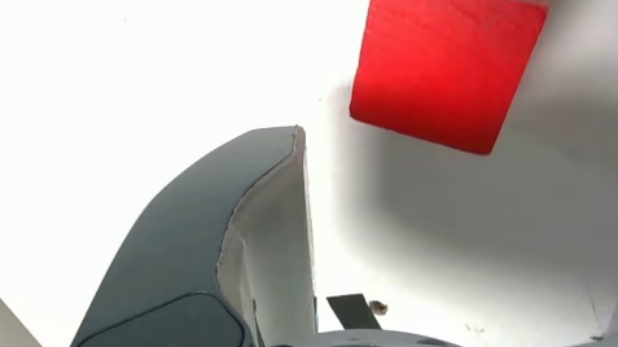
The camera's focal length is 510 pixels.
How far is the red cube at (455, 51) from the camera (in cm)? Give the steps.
Real size ≈ 3.9 cm
Opposite edges: (364, 33), (527, 65)
Size in the image = sqrt((527 - 364)^2 + (65 - 33)^2) = 166 px
Depth = focal length * real size / size in the image = 510 * 3.9 / 166 = 12.0 cm
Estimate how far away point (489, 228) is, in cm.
19.1
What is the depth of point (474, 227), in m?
0.193
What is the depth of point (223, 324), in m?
0.072
